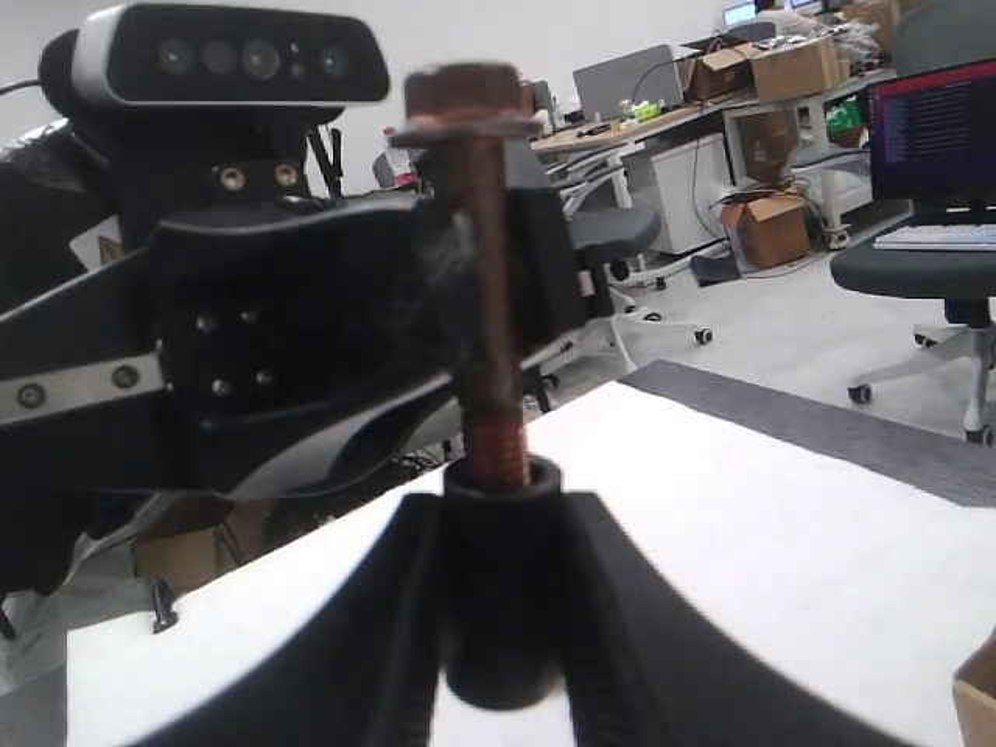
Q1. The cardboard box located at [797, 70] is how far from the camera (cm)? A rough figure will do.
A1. 324 cm

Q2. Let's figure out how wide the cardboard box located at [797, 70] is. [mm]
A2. 205 mm

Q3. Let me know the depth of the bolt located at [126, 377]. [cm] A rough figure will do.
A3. 15 cm

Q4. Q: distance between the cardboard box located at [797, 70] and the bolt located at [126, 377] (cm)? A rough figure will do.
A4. 355 cm

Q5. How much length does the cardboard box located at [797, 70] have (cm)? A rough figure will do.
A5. 34 cm

